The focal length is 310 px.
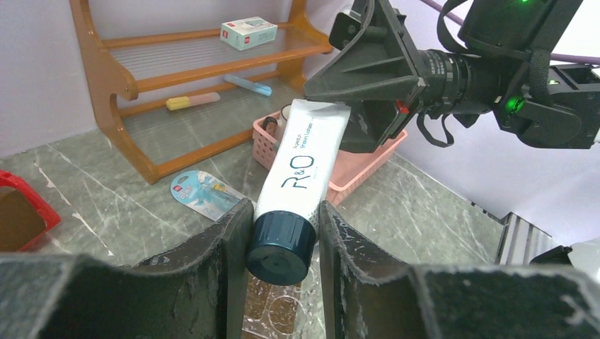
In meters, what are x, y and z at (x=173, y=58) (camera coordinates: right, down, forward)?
(-0.217, -0.196, 0.524)

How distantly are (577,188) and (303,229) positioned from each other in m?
0.739

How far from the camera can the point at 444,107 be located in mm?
271

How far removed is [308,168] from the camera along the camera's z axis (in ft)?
0.506

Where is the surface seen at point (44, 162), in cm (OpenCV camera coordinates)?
(-40.0, -1.4, 47.5)

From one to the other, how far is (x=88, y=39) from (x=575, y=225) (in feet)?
3.146

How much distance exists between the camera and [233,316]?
102 mm

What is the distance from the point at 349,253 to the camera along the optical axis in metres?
0.083

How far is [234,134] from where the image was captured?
0.647 metres

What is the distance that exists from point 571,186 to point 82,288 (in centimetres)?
81.9

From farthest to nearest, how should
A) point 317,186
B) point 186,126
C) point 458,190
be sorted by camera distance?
point 458,190 > point 186,126 > point 317,186

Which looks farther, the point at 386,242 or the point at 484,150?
the point at 484,150

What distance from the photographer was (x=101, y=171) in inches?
19.38

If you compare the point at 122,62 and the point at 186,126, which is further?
the point at 186,126

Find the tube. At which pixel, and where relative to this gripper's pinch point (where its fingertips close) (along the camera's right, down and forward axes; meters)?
(301,166), offset (0.007, -0.020, 0.006)

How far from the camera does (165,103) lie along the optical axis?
2.014ft

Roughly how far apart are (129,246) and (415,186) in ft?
1.865

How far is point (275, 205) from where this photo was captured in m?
0.137
